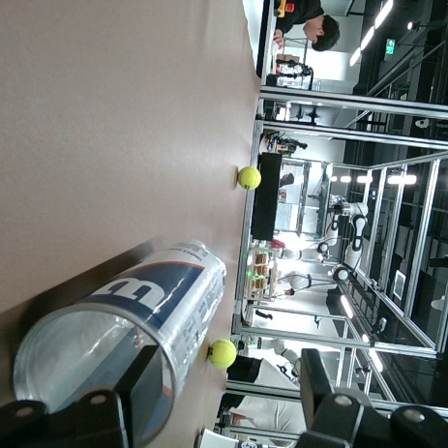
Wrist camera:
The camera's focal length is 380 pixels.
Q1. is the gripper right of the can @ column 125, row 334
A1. Yes

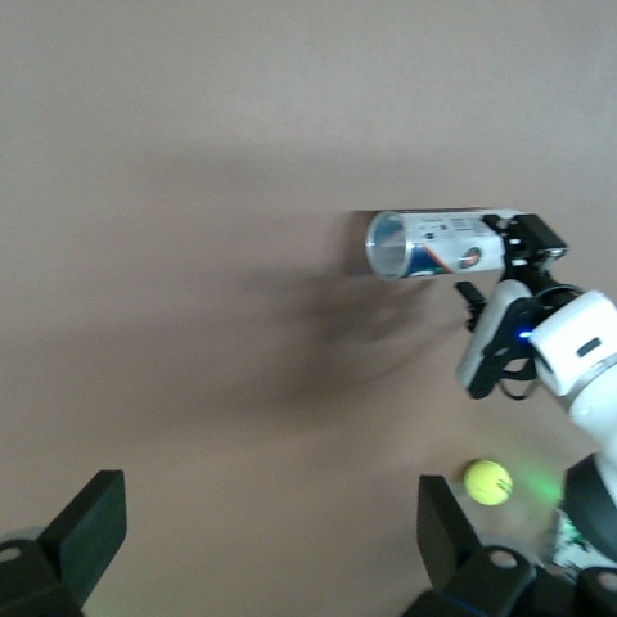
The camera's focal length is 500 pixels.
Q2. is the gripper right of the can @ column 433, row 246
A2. No

